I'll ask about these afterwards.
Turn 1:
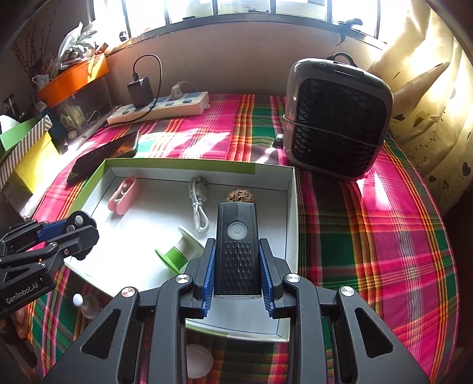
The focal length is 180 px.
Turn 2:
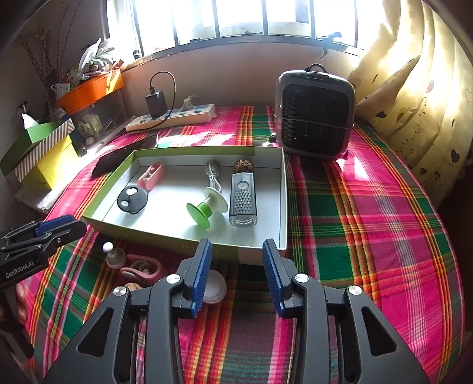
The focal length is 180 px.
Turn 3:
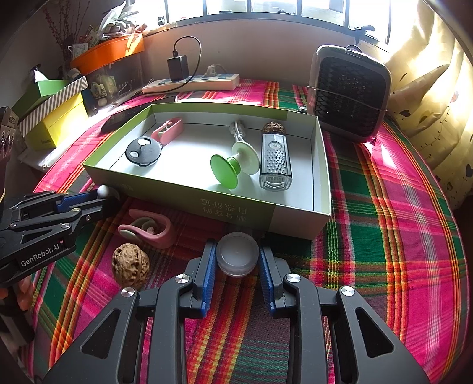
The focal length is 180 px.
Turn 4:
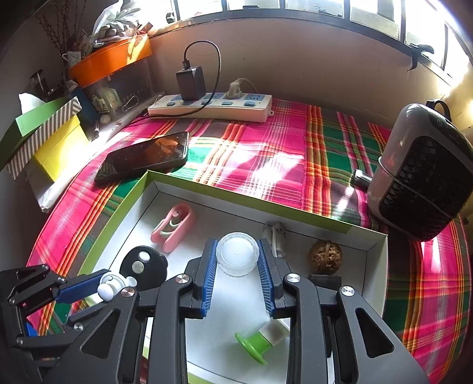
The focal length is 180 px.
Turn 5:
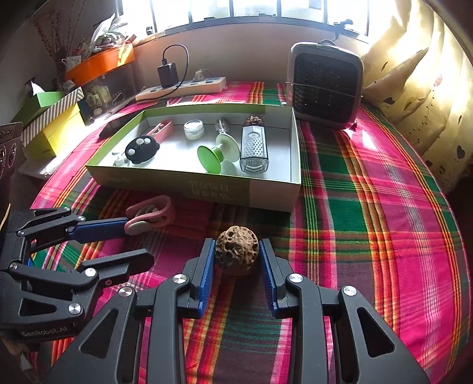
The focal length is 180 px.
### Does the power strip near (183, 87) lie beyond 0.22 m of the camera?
Yes.

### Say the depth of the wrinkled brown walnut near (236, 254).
Approximately 0.101 m.

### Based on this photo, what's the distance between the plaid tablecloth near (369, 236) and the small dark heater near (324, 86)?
Approximately 0.204 m.

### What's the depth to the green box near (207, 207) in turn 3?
Approximately 0.131 m.

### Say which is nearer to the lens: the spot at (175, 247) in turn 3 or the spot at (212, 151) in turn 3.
The spot at (175, 247) in turn 3.

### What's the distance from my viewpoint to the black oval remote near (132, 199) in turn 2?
Approximately 0.210 m.

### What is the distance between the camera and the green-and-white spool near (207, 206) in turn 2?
Approximately 0.179 m.

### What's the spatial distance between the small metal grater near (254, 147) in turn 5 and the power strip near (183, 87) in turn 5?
Approximately 0.344 m.

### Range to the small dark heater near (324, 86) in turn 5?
Approximately 0.198 m.

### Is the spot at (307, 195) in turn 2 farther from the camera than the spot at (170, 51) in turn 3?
No.

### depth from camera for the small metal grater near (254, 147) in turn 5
Approximately 0.174 m.

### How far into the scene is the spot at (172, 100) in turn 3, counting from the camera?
Approximately 0.304 m.

